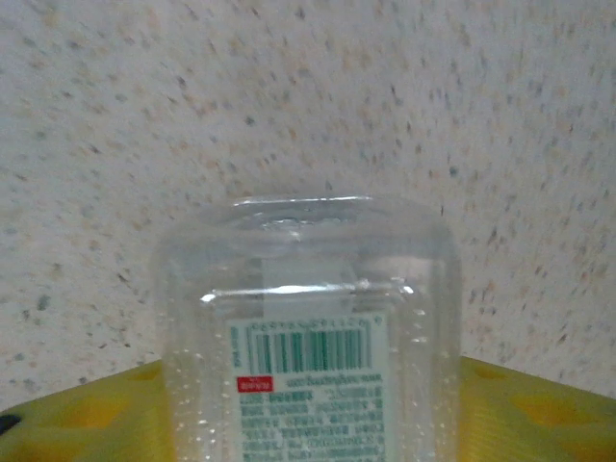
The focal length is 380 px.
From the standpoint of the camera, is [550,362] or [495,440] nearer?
[495,440]

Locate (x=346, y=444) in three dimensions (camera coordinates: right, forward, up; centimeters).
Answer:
(0.7, 7.1, -4.0)

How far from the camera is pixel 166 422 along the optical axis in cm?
7.3

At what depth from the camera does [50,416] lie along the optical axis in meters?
0.06

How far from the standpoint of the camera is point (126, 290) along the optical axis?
12.6cm

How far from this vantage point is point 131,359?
0.13m

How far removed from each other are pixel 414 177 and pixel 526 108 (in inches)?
1.96

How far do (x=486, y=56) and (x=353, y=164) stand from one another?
0.06 meters

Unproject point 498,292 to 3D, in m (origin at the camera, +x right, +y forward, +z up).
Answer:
(0.070, 0.139, -0.021)

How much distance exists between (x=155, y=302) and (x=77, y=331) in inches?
1.08

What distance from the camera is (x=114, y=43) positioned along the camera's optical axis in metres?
0.12

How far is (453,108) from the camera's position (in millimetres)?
134

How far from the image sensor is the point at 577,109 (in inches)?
5.45

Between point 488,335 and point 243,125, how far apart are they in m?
0.12

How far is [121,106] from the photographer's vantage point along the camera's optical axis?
123 millimetres

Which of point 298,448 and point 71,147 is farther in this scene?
point 71,147

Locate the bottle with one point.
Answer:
[308, 289]

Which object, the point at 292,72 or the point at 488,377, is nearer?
the point at 488,377
